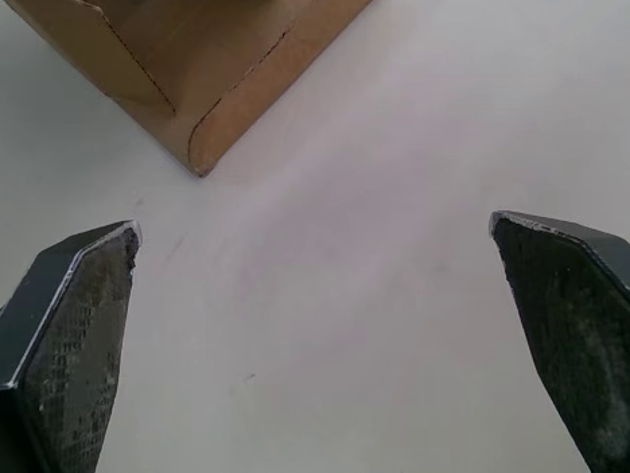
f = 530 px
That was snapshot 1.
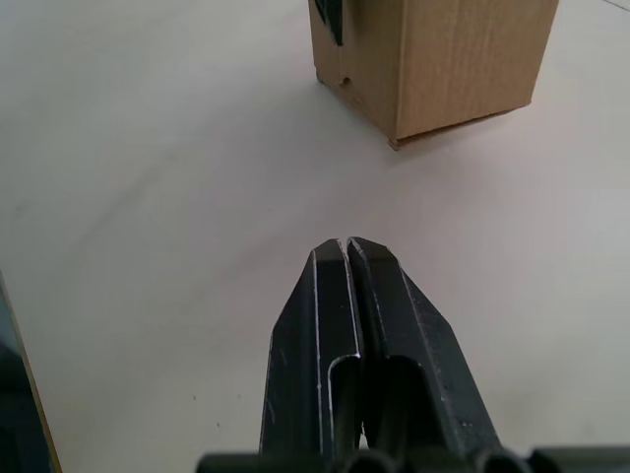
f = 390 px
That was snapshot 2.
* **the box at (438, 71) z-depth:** 17.0 cm.
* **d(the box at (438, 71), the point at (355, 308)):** 14.2 cm.
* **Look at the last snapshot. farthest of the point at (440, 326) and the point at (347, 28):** The point at (347, 28).
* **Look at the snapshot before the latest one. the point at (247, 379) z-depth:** 15.4 cm.
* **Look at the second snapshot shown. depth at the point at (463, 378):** 6.0 cm.
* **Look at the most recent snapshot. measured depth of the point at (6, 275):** 18.9 cm.
